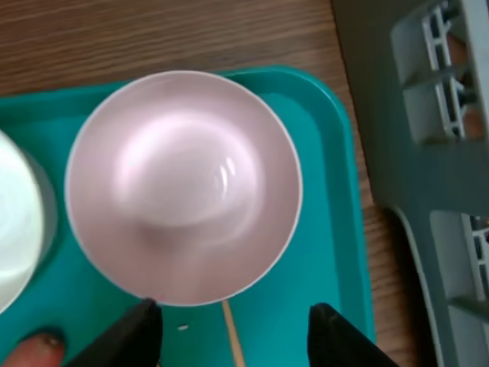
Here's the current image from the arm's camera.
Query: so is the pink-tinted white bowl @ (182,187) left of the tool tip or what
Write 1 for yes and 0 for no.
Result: 1
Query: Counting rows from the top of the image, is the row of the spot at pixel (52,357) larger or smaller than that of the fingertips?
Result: The row number is larger for the spot at pixel (52,357).
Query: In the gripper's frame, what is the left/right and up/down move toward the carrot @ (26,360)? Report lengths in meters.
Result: In the gripper's frame, pointing the fingers straight at the carrot @ (26,360) calls for a shift of 0.119 meters to the left and 0.105 meters down.
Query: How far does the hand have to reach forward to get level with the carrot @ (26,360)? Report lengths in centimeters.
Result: 6.9 centimeters ahead.
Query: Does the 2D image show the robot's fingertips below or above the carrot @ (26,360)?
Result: The robot's fingertips appear above the carrot @ (26,360) in the 2D image.
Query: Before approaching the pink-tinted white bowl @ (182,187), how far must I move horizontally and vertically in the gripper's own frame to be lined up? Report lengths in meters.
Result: Shift 0.032 meters to the left and 0.023 meters down.
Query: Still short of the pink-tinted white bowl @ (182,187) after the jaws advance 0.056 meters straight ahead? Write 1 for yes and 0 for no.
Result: 1
